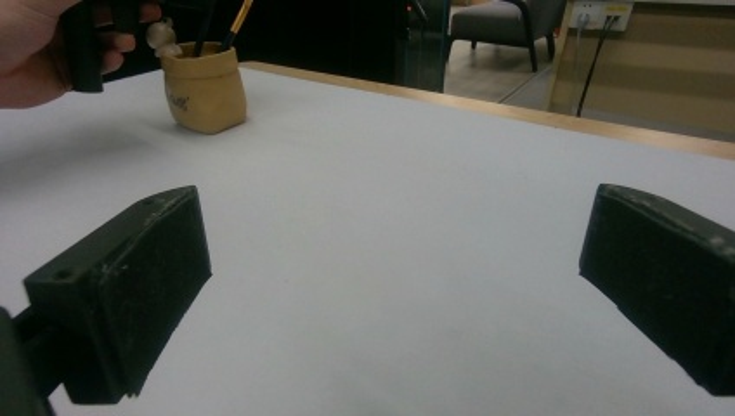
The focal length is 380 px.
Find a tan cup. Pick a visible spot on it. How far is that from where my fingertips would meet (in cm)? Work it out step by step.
Where the fingertips would meet: at (396, 236), depth: about 11.2 cm
Tan cup: at (205, 91), depth: about 36.7 cm
Ahead = object depth - fingertip depth = 36.7 - 11.2 = 25.5 cm
Right of the fingertips: about -16.6 cm
Down from the fingertips: about -12.4 cm
Straight-line distance = sqrt(ahead^2 + right^2 + down^2) = sqrt(25.5^2 + (-16.6)^2 + (-12.4)^2) = 32.9 cm
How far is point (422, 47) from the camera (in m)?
1.830
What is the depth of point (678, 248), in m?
0.066
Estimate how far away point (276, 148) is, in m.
0.362
